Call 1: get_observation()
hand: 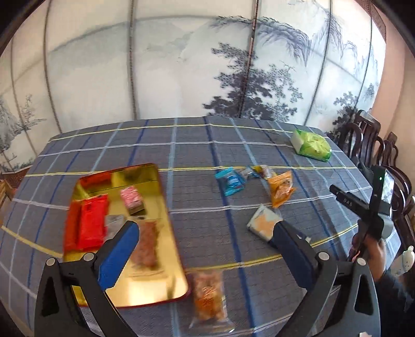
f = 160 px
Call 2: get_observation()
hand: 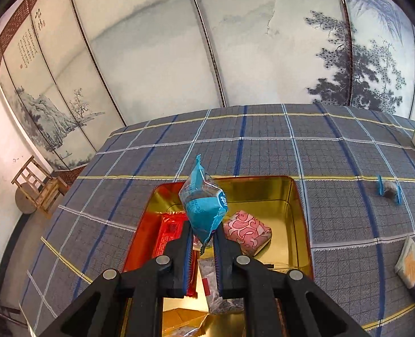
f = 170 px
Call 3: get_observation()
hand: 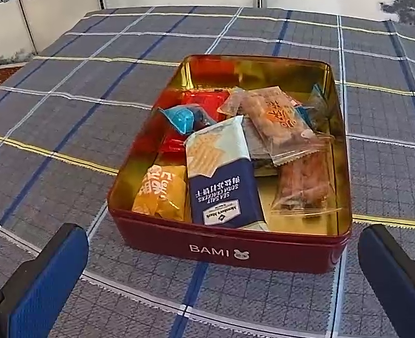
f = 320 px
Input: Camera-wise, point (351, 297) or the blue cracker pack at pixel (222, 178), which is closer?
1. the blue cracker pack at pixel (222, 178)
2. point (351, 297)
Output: 2
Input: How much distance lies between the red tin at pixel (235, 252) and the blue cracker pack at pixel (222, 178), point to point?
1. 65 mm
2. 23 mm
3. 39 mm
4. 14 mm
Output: 1
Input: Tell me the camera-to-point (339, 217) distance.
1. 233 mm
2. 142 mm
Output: 1
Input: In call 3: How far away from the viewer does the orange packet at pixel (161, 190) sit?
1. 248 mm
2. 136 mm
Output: 1
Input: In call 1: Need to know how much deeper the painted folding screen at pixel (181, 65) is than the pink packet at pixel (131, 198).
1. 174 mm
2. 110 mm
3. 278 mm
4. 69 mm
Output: 3
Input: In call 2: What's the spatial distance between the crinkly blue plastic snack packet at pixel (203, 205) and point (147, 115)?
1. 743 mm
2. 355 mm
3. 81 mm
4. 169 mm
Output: 1
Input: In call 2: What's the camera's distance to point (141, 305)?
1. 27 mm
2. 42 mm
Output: 2
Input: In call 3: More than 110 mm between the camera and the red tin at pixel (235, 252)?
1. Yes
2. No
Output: 1
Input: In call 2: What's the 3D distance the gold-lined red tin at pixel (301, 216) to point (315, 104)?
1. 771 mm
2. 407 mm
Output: 2
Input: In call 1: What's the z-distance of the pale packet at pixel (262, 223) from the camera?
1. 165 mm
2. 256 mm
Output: 2
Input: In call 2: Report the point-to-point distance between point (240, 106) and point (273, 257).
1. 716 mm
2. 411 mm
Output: 2
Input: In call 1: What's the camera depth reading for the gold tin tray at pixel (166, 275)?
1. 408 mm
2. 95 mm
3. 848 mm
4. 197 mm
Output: 4
